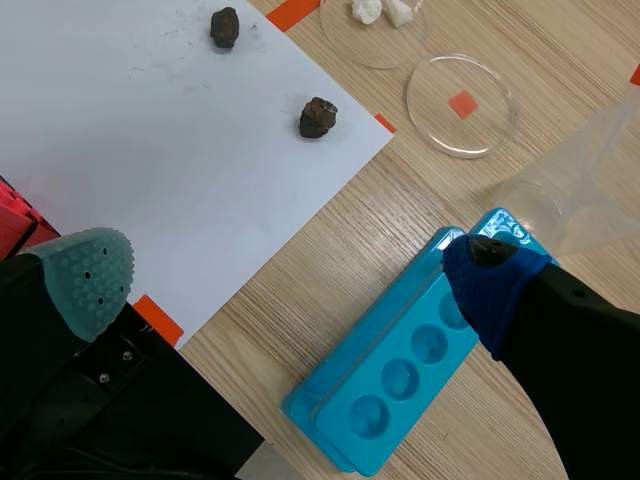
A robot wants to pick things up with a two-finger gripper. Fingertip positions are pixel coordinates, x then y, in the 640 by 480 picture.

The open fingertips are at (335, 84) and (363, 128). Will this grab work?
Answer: No

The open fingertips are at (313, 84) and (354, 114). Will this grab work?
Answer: No

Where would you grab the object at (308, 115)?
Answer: [[302, 100], [333, 145]]

